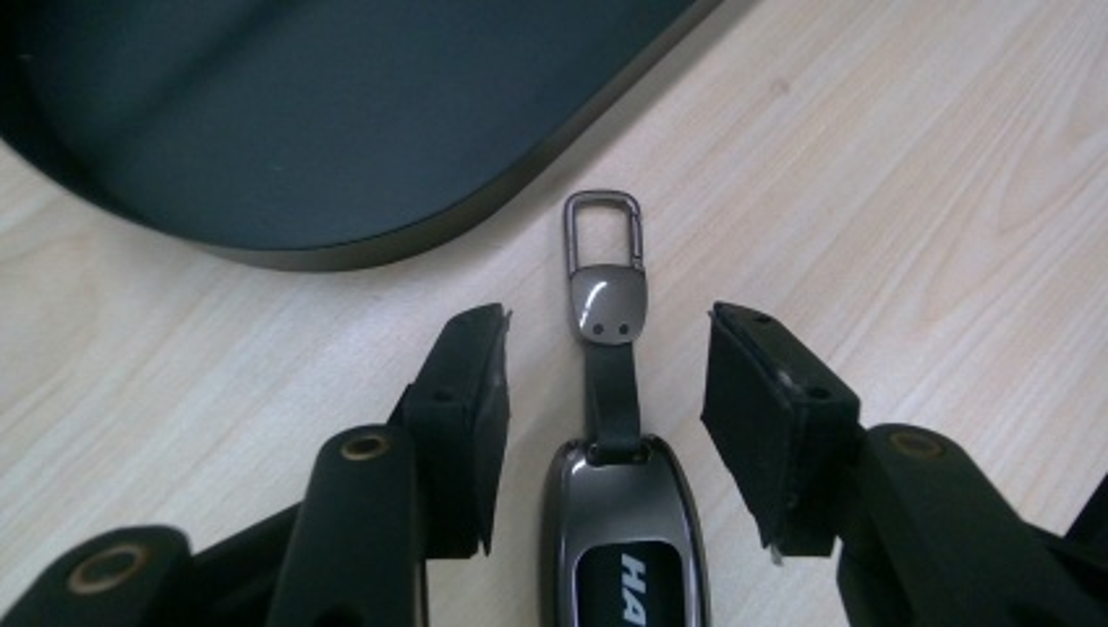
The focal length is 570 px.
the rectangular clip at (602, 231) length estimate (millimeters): 42
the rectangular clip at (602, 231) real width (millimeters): 21
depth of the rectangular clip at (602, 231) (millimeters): 159
